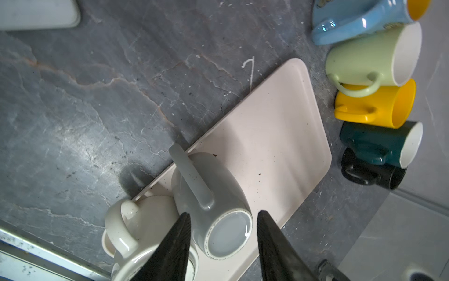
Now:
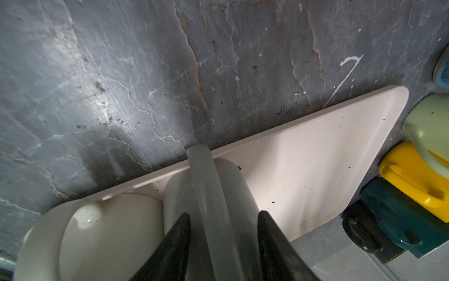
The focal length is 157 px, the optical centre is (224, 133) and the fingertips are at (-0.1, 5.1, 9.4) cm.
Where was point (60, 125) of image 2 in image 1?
[104, 165]
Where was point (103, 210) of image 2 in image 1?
[138, 207]
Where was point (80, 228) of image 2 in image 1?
[128, 219]
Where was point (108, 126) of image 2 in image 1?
[126, 157]
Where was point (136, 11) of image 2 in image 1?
[122, 97]
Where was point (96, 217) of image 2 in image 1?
[135, 210]
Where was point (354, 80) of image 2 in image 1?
[260, 70]
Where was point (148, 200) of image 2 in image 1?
[164, 198]
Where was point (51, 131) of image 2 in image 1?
[100, 170]
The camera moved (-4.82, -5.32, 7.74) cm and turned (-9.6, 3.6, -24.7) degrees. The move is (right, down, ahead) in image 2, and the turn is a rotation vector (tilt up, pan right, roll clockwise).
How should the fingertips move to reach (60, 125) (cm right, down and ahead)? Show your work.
Match in image 1: (104, 165)
Lens distortion: small, but non-square pixels can throw off triangulation
Estimated depth: about 9.3 cm
Right of the camera = (x - centre x) * depth / focal length = (60 - 224) * 9.3 / 157 = -9.7 cm
Down from the camera = (y - centre y) * depth / focal length = (125 - 133) * 9.3 / 157 = -0.5 cm
From the fingertips = (right, down, depth) - fingertips = (-9.7, -0.5, 9.3) - (-0.1, 5.1, 9.4) = (-9.6, -5.6, -0.1) cm
Would the fingertips close on that exact spot? no
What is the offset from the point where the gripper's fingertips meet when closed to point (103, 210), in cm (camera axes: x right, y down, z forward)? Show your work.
Match in image 1: (138, 207)
Lens distortion: small
Without the rotation = (138, 207) rotated by (9.6, -3.6, 24.7) degrees = (111, 136)
Shift in y = 136 - 210 = -74 px
Pixels from centre = 136 - 133 = 3 px
Depth = (focal length * move down - pixels from centre * move ahead) / shift = (157 * (-5.32) - 3 * 7.74) / (-74) = (-835.24 - 23.22) / (-74) = -858.46 / (-74) = 11.6 cm
Right of the camera: about -8.9 cm
Down from the camera: about 5.4 cm
From the fingertips = (right, down, depth) - fingertips = (-8.9, 5.4, 11.6) - (-0.1, 5.1, 9.4) = (-8.8, 0.3, 2.2) cm
Would the fingertips close on that exact spot? no
